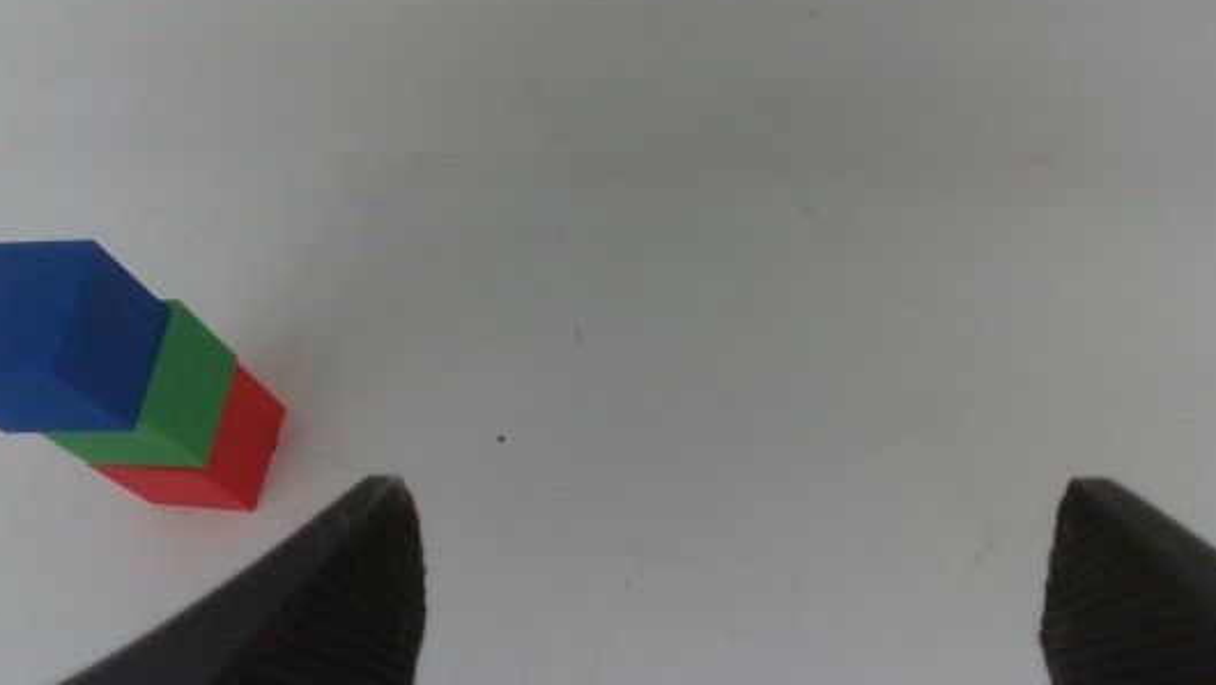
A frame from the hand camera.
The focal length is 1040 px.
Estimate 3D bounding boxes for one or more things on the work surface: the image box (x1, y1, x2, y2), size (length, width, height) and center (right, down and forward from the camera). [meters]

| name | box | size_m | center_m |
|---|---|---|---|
| red cube | [92, 365, 285, 510] | [0.073, 0.039, 0.045] | [-0.172, 0.055, 0.469] |

